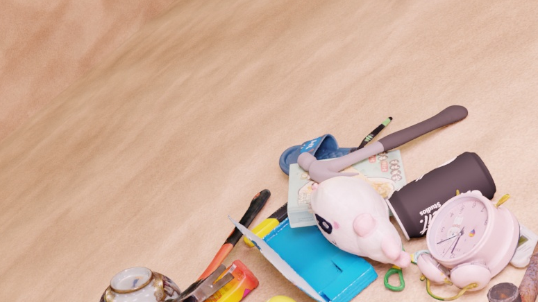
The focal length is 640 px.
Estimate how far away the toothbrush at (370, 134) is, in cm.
116.7
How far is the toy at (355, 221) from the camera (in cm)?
91.7
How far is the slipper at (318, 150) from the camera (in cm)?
119.3
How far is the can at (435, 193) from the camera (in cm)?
93.9
